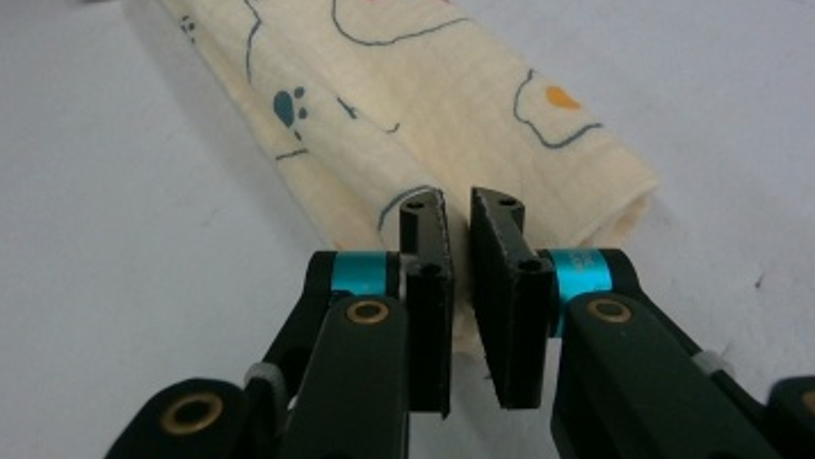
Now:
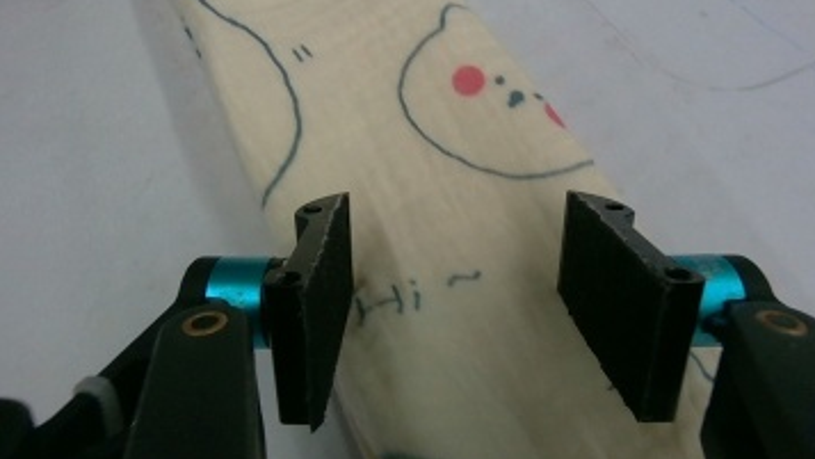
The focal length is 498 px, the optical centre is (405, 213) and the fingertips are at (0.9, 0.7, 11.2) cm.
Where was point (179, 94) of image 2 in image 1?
[185, 79]
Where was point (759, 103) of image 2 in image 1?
out of view
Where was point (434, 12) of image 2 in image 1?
out of view
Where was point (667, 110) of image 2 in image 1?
out of view
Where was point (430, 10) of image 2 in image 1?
out of view
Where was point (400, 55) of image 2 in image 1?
out of view
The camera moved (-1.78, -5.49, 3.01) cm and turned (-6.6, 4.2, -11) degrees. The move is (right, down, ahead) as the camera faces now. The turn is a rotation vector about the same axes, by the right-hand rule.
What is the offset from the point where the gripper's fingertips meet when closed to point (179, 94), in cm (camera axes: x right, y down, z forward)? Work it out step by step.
Same point in image 1: (185, 79)
Lens distortion: small
Corrected for the turn = (185, 79) rotated by (6.6, -4.2, 11) degrees = (167, -38)
Shift in y = -38 - 94 = -132 px
Pixels from centre = -38 - 213 = -251 px
Depth = (focal length * move down - pixels from centre * move ahead) / shift = (498 * (-5.49) - (-251) * 3.01) / (-132) = (-2734.02 - (-755.51)) / (-132) = -1978.51 / (-132) = 15.0 cm
Right of the camera = (x - centre x) * depth / focal length = (179 - 405) * 15.0 / 498 = -6.8 cm
Down from the camera = (y - centre y) * depth / focal length = (94 - 213) * 15.0 / 498 = -3.6 cm
From the fingertips = (right, down, depth) - fingertips = (-6.8, -3.6, 15.0) - (0.9, 0.7, 11.2) = (-7.7, -4.3, 3.8) cm
Between the fingers? no
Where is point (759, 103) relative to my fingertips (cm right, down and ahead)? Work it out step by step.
Same point in image 1: out of view, so can't triangulate
Depth ~ 12.8 cm
Right of the camera = (x - centre x) * depth / focal length = (759 - 405) * 12.8 / 498 = 9.1 cm
Down from the camera = (y - centre y) * depth / focal length = (103 - 213) * 12.8 / 498 = -2.8 cm
From the fingertips = (right, down, depth) - fingertips = (9.1, -2.8, 12.8) - (0.9, 0.7, 11.2) = (8.2, -3.5, 1.6) cm
Between the fingers? no
